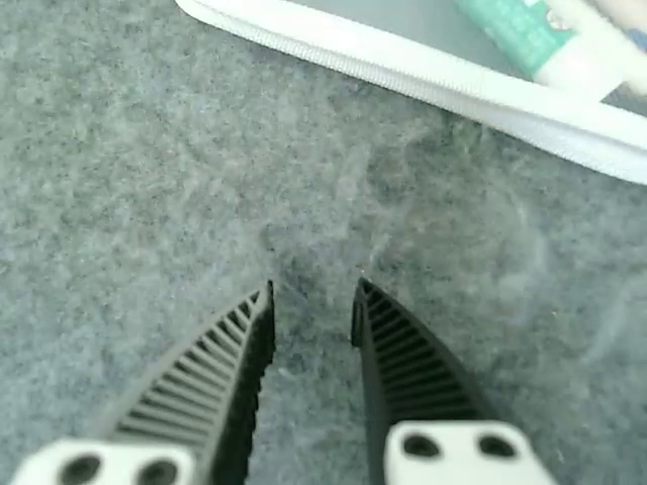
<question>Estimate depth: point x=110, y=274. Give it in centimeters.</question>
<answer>15cm or so.</answer>
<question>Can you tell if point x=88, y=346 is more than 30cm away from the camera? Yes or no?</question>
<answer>no</answer>
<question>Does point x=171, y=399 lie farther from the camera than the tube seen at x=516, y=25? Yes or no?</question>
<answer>no</answer>
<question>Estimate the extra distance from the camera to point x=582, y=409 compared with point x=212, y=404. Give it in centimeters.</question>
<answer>6cm behind.</answer>
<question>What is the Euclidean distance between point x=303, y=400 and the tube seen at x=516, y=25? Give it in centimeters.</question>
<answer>15cm or so.</answer>
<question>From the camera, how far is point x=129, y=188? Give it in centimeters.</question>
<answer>It's roughly 16cm from the lens.</answer>
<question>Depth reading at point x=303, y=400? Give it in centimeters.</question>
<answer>Its depth is about 15cm.</answer>
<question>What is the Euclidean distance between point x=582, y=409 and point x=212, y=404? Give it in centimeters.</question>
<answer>Approximately 12cm.</answer>
